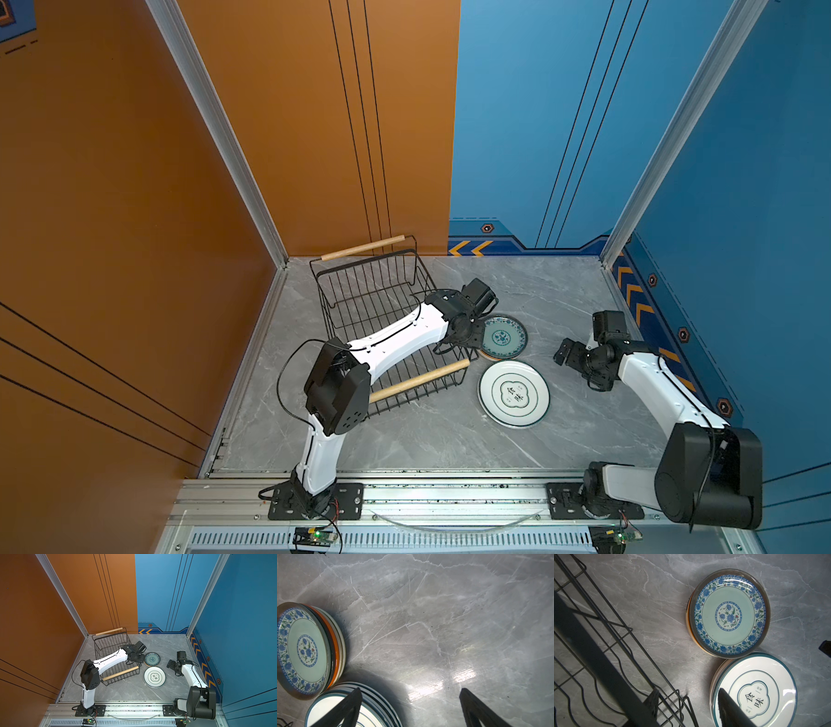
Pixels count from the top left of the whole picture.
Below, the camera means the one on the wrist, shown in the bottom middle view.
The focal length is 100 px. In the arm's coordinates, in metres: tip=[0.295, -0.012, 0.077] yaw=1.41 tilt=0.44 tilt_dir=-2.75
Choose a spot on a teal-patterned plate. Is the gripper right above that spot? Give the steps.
Teal-patterned plate: at (305, 650)
Spot straight below the gripper: (420, 666)
Error right in the image ≈ -0.200 m
Error up in the image ≈ 0.023 m
Image right, in the arm's axes = (cos(yaw), sin(yaw)) = (cos(1.41), sin(1.41)) = (0.160, 0.987)
Image up, in the arm's axes = (-sin(yaw), cos(yaw)) = (-0.987, 0.160)
Move = error right * image right + error up * image up = -0.200 * (0.160, 0.987) + 0.023 * (-0.987, 0.160) = (-0.055, -0.194) m
New position = tip + move = (0.295, -0.012) + (-0.055, -0.194) = (0.240, -0.206) m
Length of the move = sqrt((-0.055)^2 + (-0.194)^2) = 0.202 m
Lined up (within 0.02 m)? 0.202 >= 0.02, so no
